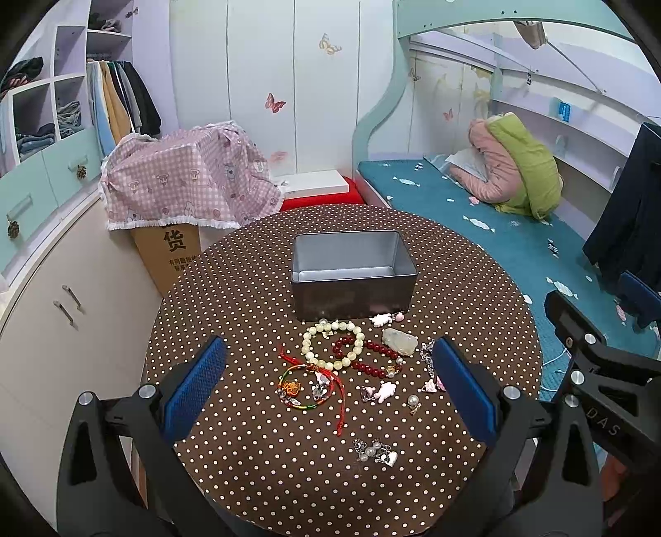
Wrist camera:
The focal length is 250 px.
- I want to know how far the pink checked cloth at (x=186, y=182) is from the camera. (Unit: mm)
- It's roughly 795 mm from the lens.
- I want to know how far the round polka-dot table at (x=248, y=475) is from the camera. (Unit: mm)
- It's roughly 163 mm from the lens.
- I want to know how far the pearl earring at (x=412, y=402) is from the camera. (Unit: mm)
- It's roughly 214 mm from the lens.
